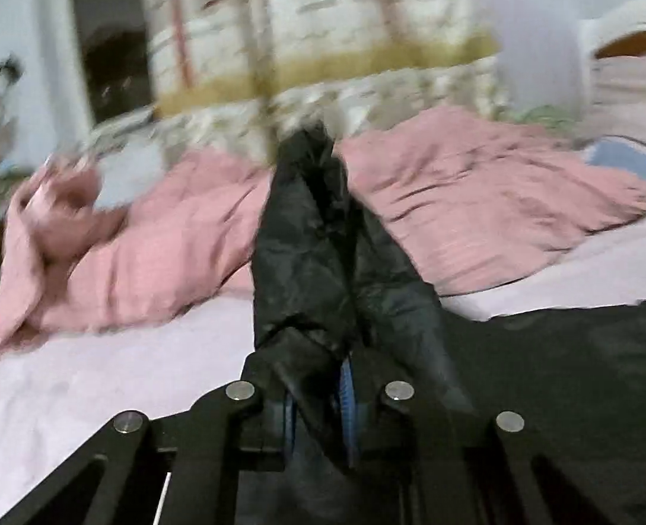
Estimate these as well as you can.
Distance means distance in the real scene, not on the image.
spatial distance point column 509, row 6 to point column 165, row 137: 54 inches
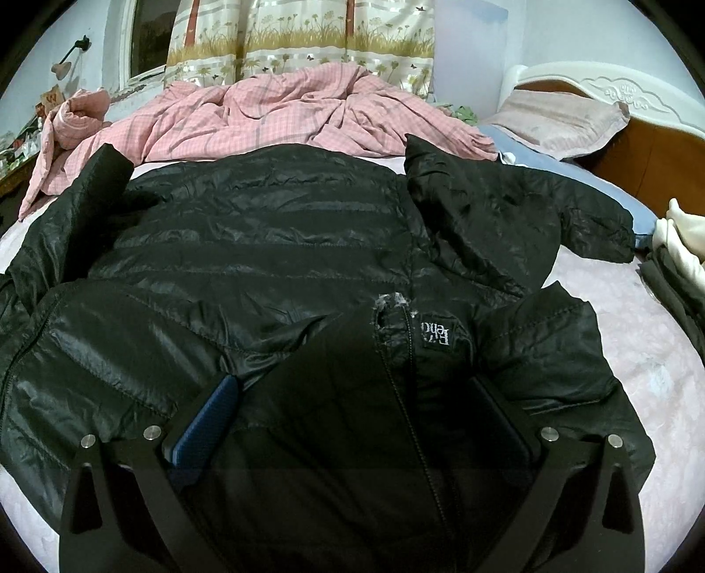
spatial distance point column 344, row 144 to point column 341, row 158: 8 inches
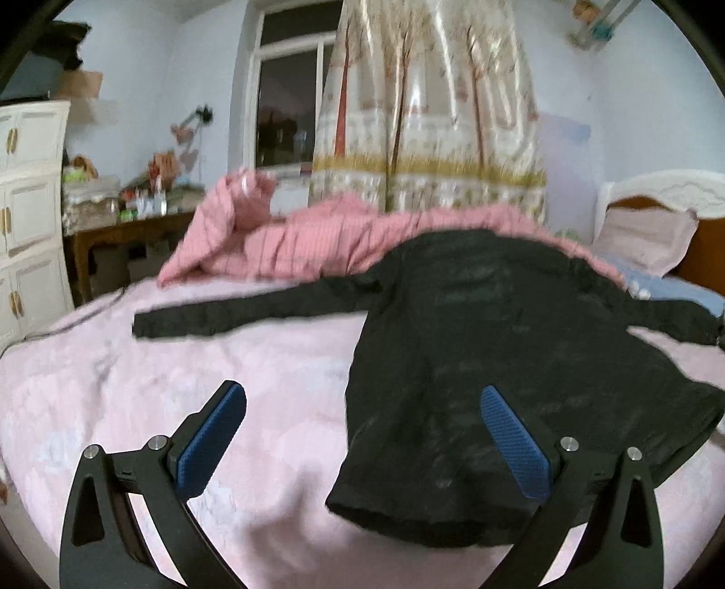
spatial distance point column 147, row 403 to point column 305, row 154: 64 inches
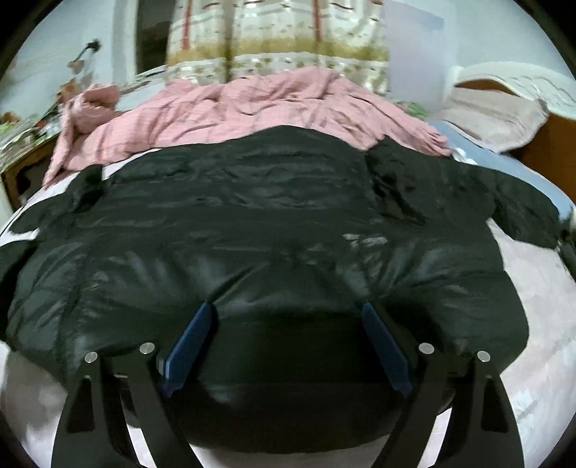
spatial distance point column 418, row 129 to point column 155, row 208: 22 inches
